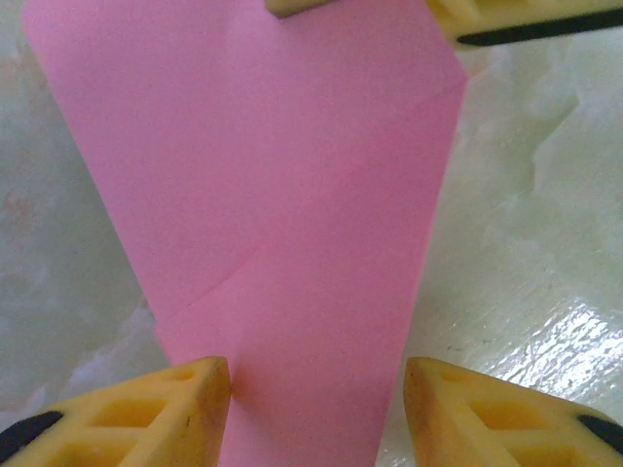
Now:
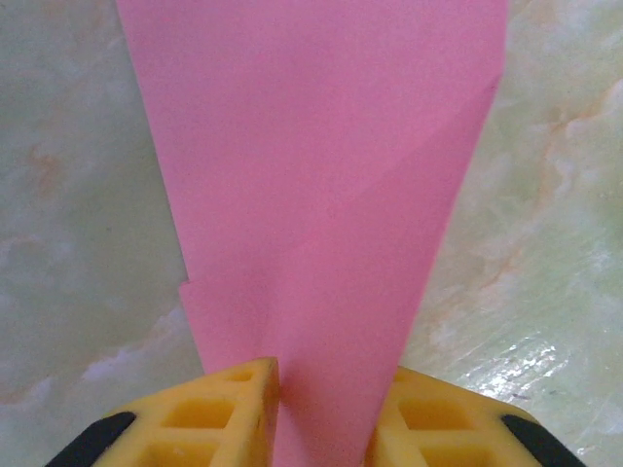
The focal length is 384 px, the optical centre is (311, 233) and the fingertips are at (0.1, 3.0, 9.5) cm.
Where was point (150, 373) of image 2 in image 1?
[122, 372]
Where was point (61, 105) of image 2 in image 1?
[26, 155]
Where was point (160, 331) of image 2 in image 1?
[125, 333]
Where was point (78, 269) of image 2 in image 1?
[54, 290]
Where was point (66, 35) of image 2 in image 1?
[20, 100]
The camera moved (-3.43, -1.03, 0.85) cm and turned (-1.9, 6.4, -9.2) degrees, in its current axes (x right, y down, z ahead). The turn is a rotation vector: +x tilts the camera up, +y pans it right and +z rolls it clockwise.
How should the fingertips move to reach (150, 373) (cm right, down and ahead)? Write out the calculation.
Match in image 1: (122, 372)
Lens distortion: small
With the camera's turn undone = (122, 372) rotated by (1.9, -6.4, 9.2) degrees = (47, 329)
Parallax in x = 47 − 150 = -103 px
Pixels from centre = 47 − 311 = -264 px
Depth = (focal length × move right − pixels from centre × move ahead) ÷ parallax = (384 × (-3.43) − (-264) × 0.85) ÷ (-103) = (-1317.12 − (-224.4)) ÷ (-103) = -1092.72 ÷ (-103) = 10.6 cm
Right of the camera = (x − centre x) × depth ÷ focal length = (150 − 311) × 10.6 ÷ 384 = -4.4 cm
Down from the camera = (y − centre y) × depth ÷ focal length = (373 − 233) × 10.6 ÷ 384 = 3.9 cm
From the fingertips = (right, down, depth) − fingertips = (-4.4, 3.9, 10.6) − (0.1, 3.0, 9.5) = (-4.5, 0.9, 1.1) cm
Between the fingers? maybe
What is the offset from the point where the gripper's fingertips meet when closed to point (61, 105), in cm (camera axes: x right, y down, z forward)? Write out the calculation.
Match in image 1: (26, 155)
Lens distortion: small
With the camera's turn undone = (26, 155) rotated by (1.9, -6.4, 9.2) degrees = (-30, 80)
Parallax in x = -30 − 61 = -91 px
Pixels from centre = -30 − 311 = -341 px
Depth = (focal length × move right − pixels from centre × move ahead) ÷ parallax = (384 × (-3.43) − (-341) × 0.85) ÷ (-91) = (-1317.12 − (-289.85)) ÷ (-91) = -1027.27 ÷ (-91) = 11.3 cm
Right of the camera = (x − centre x) × depth ÷ focal length = (61 − 311) × 11.3 ÷ 384 = -7.4 cm
Down from the camera = (y − centre y) × depth ÷ focal length = (105 − 233) × 11.3 ÷ 384 = -3.8 cm
From the fingertips = (right, down, depth) − fingertips = (-7.4, -3.8, 11.3) − (0.1, 3.0, 9.5) = (-7.5, -6.8, 1.8) cm
Between the fingers? no
